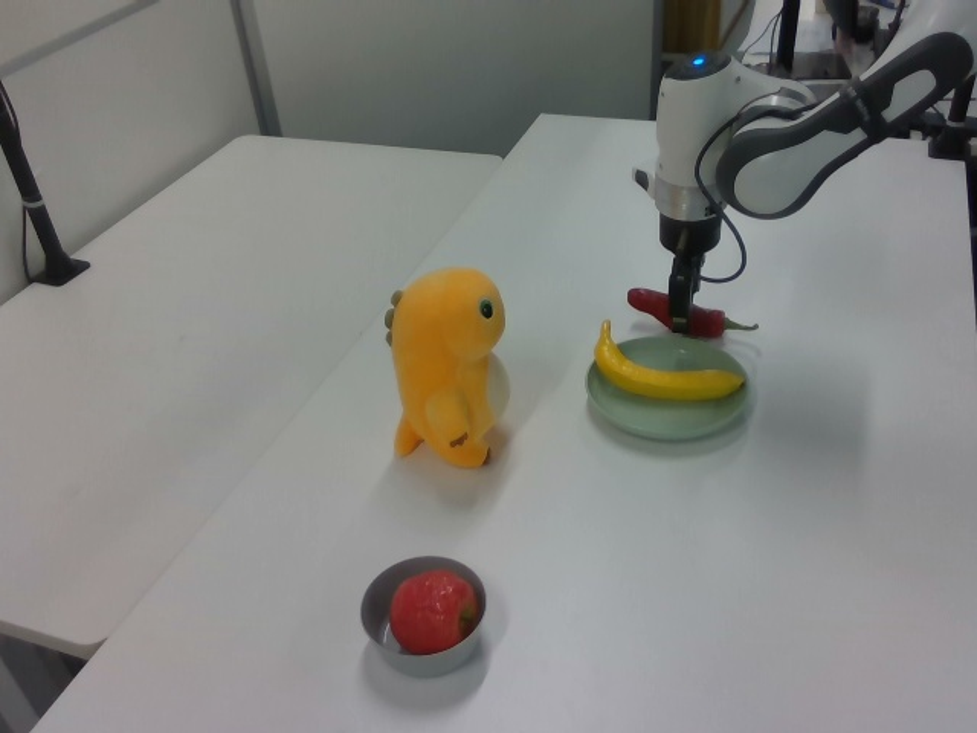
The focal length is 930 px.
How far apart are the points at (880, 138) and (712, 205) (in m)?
0.221
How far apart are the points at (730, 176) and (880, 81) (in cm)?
16.4
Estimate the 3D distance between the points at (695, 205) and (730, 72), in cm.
15.6
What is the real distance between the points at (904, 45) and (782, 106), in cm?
14.1
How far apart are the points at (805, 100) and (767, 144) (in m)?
0.115
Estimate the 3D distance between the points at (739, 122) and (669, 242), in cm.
18.7
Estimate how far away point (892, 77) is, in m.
0.873
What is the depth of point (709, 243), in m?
1.138
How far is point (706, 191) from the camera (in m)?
1.076
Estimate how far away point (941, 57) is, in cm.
85.6
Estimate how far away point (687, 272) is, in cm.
116.2
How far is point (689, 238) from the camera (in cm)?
112.9
